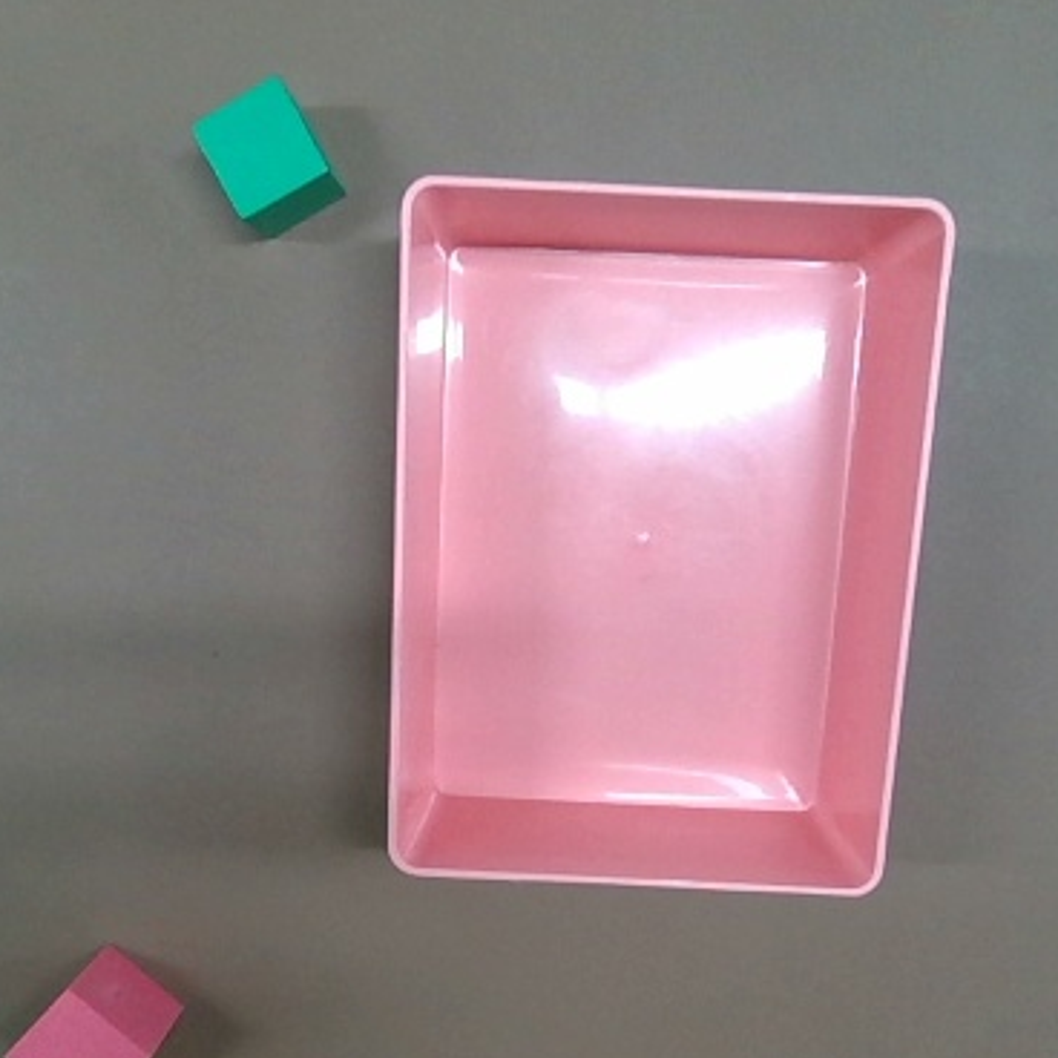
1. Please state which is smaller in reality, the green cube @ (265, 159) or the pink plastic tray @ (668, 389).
green cube
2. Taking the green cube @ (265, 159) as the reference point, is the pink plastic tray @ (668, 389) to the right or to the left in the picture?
right
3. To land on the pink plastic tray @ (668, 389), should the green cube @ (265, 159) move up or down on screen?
down
